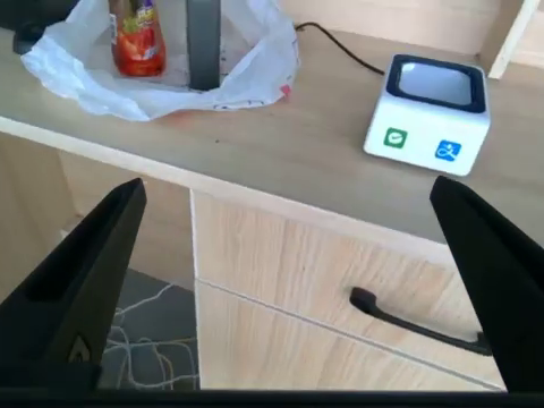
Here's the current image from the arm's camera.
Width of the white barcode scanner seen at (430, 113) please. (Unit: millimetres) My estimate is 91mm.
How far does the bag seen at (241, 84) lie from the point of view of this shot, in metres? Roughly 0.358m from the viewpoint.
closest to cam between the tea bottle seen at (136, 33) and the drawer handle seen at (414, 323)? It looks like the drawer handle is nearer.
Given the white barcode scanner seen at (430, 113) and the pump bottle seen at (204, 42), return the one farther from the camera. It would be the pump bottle.
